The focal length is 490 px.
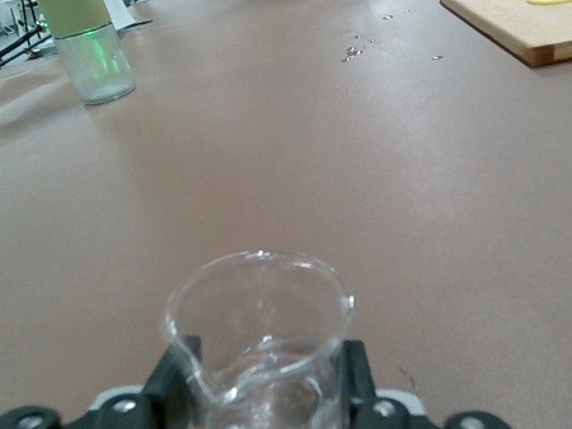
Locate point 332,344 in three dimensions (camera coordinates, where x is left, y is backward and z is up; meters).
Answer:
(-0.014, -0.149, -0.039)

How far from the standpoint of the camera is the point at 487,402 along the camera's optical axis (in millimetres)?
156

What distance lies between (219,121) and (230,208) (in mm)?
164

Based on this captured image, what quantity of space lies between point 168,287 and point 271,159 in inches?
5.26

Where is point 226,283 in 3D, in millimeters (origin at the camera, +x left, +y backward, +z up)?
(23, -197, -27)

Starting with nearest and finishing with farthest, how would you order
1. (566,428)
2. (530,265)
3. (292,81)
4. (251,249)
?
(566,428) < (530,265) < (251,249) < (292,81)

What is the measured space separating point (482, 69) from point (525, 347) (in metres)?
0.301

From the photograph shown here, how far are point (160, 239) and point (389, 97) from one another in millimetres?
222

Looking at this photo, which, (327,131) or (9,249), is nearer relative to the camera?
(9,249)

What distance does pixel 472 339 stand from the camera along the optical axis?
178mm

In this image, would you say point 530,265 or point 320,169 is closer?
point 530,265

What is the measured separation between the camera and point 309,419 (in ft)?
0.472

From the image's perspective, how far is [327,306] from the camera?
7.53 inches

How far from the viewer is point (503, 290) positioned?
0.194 m

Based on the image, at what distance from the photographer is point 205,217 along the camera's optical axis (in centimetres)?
30.0

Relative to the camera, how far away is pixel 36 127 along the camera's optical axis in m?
0.568

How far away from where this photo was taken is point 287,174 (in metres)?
0.323
